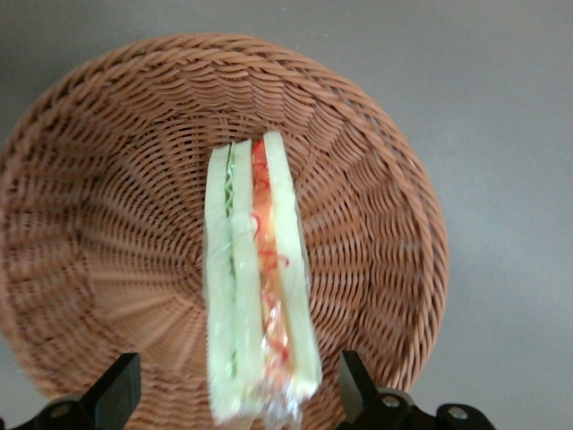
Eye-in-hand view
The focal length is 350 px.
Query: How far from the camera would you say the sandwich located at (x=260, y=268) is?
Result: 16.9 cm
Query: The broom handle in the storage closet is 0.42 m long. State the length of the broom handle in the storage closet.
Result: 0.42 m
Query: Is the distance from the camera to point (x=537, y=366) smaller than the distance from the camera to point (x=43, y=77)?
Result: no
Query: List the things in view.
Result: Wrapped sandwich, woven basket, grey surface, black gripper fingers.
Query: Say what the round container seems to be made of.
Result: It seems to be made of woven wicker or a similar cane-like material.
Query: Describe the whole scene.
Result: A sandwich in clear wrapping lies in a round, brown woven basket on a plain grey surface. Its white bread and red and green fillings show through the wrapping. Two black gripper fingers reach in from the bottom edge of the photo.
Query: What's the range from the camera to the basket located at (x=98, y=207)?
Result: 25.0 cm
